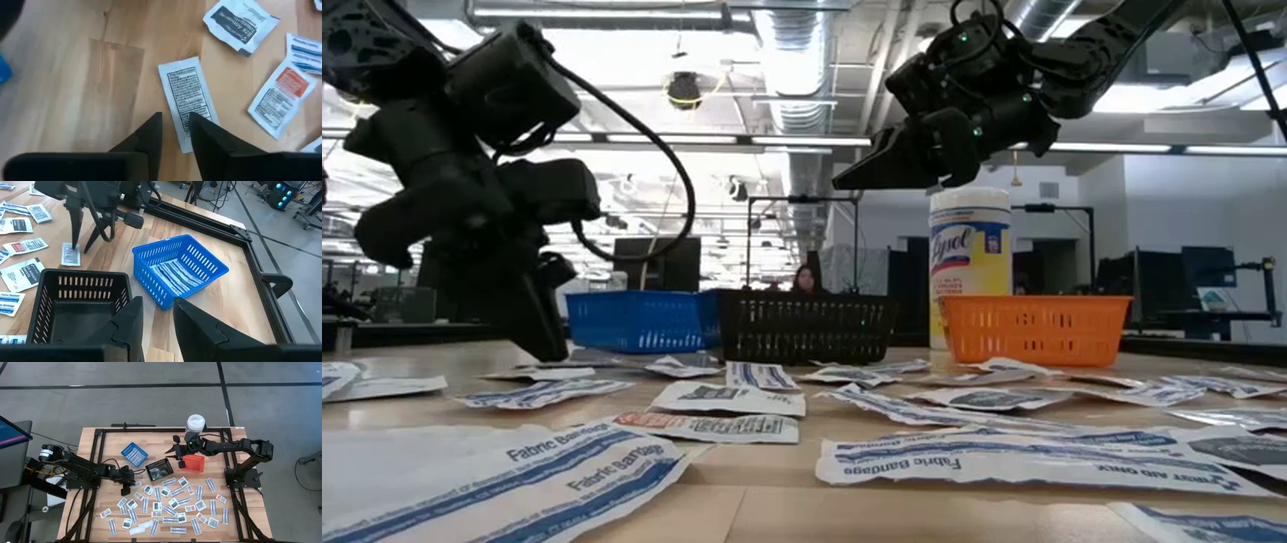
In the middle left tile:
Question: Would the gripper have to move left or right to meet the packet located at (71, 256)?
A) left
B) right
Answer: A

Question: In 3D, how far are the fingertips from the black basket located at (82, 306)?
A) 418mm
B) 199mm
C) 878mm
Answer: B

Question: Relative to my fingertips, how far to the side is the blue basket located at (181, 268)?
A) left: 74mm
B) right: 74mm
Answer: B

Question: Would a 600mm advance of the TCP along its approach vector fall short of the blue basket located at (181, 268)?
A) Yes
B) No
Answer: B

